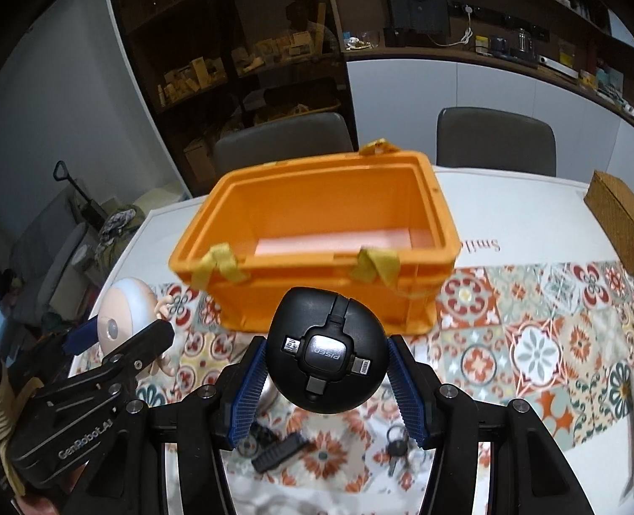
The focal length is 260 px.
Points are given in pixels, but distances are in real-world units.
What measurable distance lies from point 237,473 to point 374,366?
265 mm

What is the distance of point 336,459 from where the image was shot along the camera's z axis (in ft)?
0.70

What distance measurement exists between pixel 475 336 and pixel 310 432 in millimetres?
231

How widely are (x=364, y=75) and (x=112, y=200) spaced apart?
193.1cm

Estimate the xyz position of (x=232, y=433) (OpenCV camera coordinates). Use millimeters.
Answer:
(-26, 52, 61)

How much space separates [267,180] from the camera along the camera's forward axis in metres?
0.36

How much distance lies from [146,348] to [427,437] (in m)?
0.14

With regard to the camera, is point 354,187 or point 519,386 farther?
point 354,187

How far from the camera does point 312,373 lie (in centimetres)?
9.7

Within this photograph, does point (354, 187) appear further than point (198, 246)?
Yes

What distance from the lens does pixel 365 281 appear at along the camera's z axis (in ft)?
0.70

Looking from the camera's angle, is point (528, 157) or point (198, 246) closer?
point (198, 246)

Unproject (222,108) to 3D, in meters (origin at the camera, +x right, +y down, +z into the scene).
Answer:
(-0.565, -0.899, 1.292)

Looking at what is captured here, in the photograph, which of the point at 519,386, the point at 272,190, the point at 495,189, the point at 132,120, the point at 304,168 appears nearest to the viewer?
the point at 519,386

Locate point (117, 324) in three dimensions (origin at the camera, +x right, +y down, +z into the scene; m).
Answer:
(-0.123, 0.038, 0.120)

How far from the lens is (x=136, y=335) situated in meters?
0.11

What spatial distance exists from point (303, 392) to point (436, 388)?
5.3 cm

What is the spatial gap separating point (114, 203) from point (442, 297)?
2.19 meters

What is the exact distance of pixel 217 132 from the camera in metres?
1.09

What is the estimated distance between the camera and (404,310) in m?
0.27

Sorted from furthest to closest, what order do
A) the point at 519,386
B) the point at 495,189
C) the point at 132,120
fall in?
1. the point at 132,120
2. the point at 495,189
3. the point at 519,386

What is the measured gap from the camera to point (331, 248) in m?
0.41

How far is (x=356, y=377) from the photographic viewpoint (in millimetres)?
96
